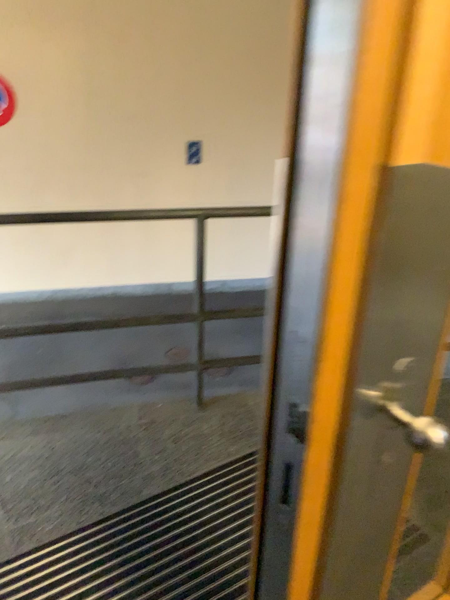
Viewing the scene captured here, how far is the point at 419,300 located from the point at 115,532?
1453 millimetres

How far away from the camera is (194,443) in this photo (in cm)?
207

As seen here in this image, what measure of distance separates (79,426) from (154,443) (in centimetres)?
34

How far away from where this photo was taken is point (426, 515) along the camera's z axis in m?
1.77

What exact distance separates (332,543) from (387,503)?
0.12m

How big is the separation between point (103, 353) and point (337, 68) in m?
4.11

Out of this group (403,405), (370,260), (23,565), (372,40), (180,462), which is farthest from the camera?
(180,462)

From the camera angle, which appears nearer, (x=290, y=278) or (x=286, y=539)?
(x=290, y=278)

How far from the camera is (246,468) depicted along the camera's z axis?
1.90 m

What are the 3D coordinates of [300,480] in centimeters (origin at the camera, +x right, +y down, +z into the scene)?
(10, 24, 63)

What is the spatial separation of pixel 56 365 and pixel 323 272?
4.05 meters

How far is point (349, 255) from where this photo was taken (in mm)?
511

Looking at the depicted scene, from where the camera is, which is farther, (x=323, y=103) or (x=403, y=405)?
(x=403, y=405)

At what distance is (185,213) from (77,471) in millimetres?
1083

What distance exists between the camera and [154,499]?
1.79m

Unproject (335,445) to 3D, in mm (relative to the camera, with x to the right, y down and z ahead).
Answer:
(137, 188, 613)

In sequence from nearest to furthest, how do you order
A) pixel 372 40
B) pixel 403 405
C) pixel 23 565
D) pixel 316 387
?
pixel 372 40, pixel 316 387, pixel 403 405, pixel 23 565

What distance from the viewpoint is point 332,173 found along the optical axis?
0.46 m

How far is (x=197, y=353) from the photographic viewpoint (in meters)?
2.20

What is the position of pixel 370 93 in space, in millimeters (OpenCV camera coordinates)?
(131, -179, 445)

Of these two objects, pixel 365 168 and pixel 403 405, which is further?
pixel 403 405

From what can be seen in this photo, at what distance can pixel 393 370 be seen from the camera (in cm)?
64

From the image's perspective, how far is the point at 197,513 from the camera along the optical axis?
1.73 metres
